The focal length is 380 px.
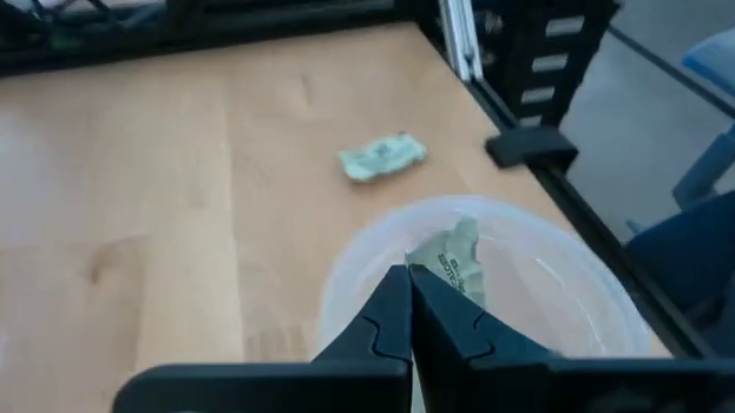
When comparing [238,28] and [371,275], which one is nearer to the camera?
[371,275]

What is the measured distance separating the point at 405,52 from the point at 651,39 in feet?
7.350

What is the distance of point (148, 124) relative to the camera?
0.929 feet

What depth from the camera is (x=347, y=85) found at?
313 millimetres

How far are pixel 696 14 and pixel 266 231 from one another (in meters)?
2.860

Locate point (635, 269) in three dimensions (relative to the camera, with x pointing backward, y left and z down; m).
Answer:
(-0.196, -0.140, 0.033)

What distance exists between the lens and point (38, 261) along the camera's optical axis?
8.08 inches

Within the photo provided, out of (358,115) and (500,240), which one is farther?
(358,115)

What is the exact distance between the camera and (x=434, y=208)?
22.6 cm

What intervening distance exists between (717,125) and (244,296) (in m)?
1.941

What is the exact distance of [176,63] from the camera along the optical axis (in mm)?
340

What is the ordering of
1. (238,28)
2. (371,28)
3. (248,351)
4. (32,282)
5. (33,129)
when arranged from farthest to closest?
(371,28)
(238,28)
(33,129)
(32,282)
(248,351)

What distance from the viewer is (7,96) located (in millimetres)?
310

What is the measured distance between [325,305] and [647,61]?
2.209 m

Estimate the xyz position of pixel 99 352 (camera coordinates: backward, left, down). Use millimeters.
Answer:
(-173, 123, 67)

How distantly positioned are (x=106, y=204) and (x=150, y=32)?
188mm

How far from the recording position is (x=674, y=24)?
2027 mm

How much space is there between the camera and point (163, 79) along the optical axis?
323 mm

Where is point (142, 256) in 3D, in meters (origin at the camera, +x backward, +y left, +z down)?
(-0.207, 0.123, 0.027)

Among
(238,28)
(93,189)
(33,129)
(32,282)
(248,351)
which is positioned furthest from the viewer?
(238,28)

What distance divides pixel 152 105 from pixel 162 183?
9.4 centimetres

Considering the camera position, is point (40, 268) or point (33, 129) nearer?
point (40, 268)

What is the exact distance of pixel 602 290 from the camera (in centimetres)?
18.9
